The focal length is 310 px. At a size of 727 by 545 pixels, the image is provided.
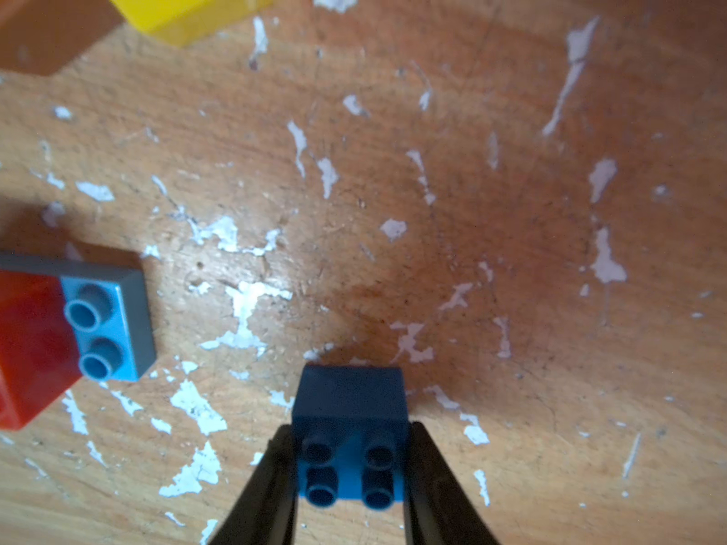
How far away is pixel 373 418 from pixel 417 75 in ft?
0.26

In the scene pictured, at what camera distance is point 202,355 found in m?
0.10

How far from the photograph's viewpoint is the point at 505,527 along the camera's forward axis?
12.9 centimetres

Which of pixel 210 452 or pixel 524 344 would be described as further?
pixel 210 452

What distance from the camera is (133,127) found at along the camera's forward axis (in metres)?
0.07

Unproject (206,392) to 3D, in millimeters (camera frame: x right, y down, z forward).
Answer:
(-55, 39, 105)

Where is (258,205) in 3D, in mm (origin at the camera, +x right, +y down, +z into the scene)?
(-28, -17, 80)

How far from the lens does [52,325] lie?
79 mm

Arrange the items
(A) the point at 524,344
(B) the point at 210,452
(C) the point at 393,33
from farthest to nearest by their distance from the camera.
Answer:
(B) the point at 210,452 > (A) the point at 524,344 > (C) the point at 393,33

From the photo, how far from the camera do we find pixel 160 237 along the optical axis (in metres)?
0.08

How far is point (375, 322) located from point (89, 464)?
0.13 metres

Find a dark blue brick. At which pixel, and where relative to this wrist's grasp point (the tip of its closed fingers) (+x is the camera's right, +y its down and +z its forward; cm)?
(351, 401), offset (0.0, -1.5, -1.0)

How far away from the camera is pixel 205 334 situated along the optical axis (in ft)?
0.32

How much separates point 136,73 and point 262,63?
3.1cm

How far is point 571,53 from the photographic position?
0.07 m

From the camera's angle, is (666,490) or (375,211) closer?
(375,211)

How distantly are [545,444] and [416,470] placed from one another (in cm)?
6.0

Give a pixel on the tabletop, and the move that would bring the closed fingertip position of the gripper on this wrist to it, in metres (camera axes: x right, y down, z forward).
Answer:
(538, 236), offset (0.050, -0.057, -0.013)

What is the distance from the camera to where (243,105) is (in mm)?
72
